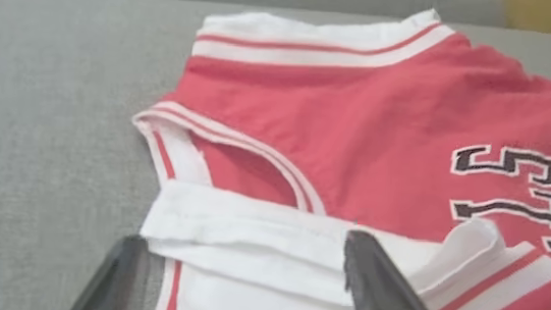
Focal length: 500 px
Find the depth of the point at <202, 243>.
18.5 cm

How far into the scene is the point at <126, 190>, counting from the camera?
21.0 cm

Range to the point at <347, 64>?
29.4 cm

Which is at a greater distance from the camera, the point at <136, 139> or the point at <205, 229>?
the point at <136, 139>

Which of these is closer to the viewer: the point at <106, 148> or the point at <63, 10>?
the point at <106, 148>

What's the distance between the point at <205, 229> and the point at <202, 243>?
0.6 cm

